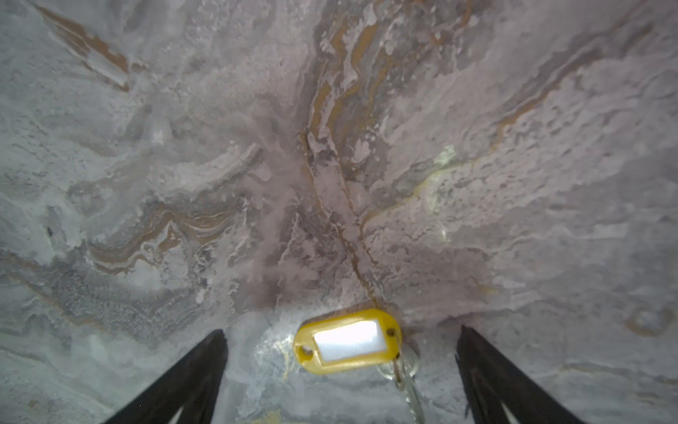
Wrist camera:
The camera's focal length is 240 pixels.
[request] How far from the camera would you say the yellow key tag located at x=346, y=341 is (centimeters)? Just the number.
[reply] 10.3
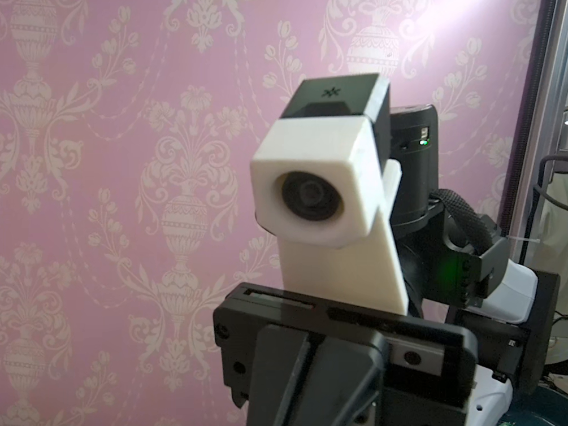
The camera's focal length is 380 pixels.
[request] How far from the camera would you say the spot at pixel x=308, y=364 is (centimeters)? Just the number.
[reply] 13.9
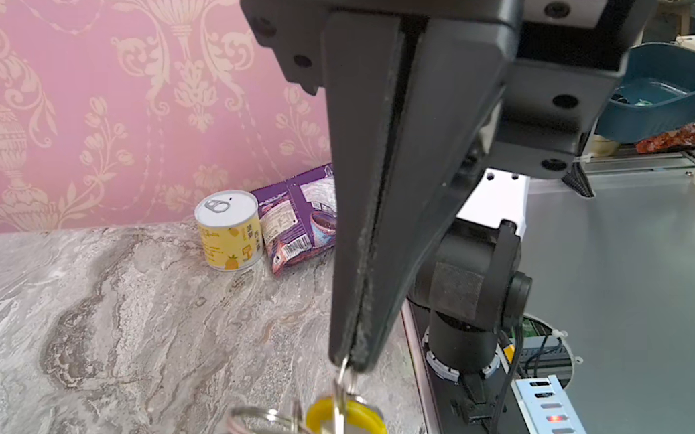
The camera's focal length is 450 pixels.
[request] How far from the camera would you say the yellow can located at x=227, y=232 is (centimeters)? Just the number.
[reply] 52.4
